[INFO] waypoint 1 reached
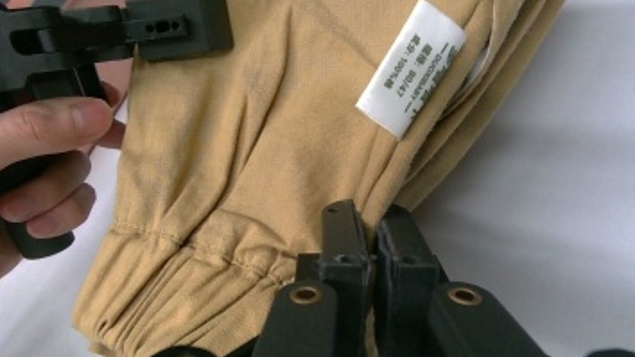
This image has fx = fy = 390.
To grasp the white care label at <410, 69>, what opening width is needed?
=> 0.5 inches
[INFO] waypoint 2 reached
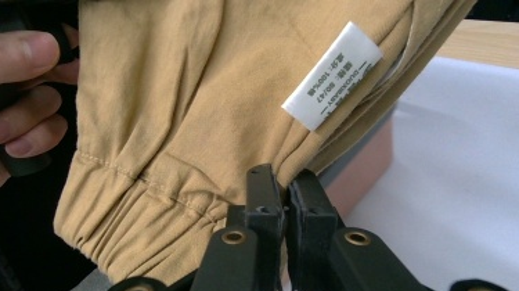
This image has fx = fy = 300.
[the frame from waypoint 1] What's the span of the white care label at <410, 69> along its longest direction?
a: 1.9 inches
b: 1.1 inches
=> b: 1.1 inches
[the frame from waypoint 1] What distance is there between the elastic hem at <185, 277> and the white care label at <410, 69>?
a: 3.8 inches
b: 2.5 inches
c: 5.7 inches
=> a: 3.8 inches
